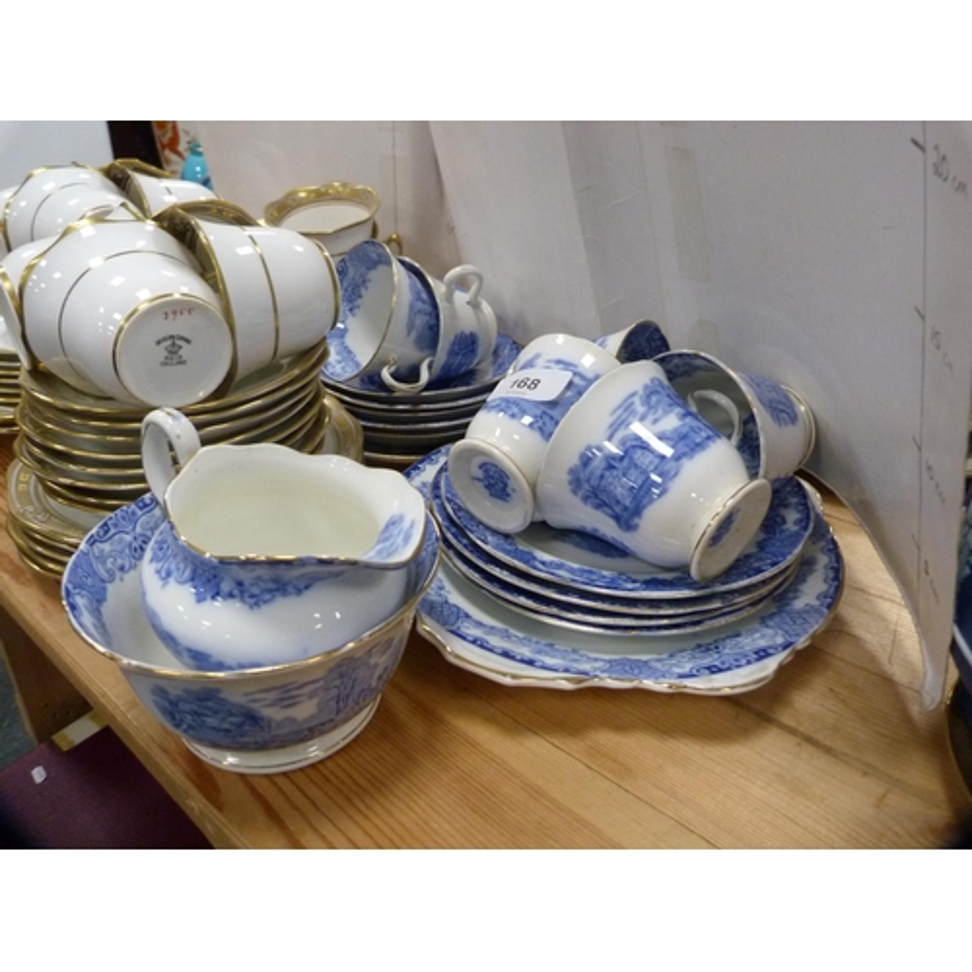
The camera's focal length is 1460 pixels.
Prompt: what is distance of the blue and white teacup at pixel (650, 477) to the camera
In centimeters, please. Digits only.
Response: 67

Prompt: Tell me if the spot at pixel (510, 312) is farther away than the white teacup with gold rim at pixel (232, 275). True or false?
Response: true

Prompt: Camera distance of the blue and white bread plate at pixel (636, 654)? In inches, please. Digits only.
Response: 27

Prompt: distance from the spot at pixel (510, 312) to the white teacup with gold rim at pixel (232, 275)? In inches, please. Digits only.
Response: 10

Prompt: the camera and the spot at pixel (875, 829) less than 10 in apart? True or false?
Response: false

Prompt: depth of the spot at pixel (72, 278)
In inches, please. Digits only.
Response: 27

